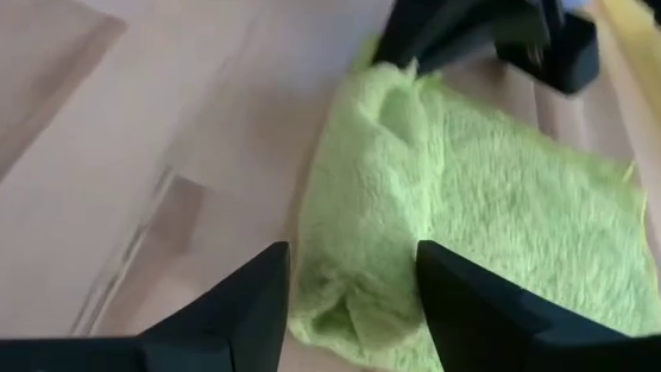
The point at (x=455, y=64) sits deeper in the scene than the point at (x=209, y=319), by 172 millimetres.
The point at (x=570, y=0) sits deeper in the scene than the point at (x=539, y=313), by 135 millimetres.
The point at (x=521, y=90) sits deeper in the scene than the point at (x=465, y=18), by 75 millimetres.
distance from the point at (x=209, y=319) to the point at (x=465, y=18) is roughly 173 millimetres
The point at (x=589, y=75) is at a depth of 225 millimetres.
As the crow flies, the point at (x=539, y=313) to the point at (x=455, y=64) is 198 millimetres.
